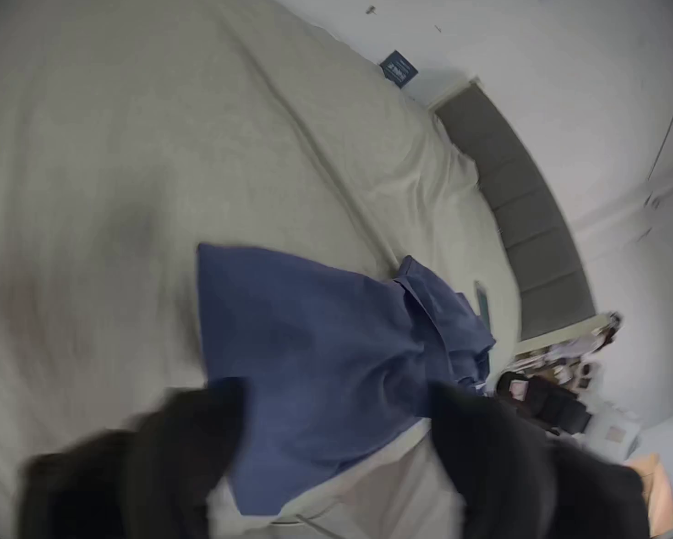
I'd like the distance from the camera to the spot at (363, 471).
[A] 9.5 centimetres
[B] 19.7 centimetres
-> B
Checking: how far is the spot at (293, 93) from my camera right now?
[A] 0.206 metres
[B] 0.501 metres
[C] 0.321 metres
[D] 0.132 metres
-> C
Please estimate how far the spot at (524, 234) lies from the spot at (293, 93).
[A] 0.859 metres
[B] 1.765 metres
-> A
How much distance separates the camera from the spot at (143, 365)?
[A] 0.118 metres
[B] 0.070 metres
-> A
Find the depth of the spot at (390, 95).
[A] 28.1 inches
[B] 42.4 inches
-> A
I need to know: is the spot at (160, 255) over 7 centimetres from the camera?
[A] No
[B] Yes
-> B
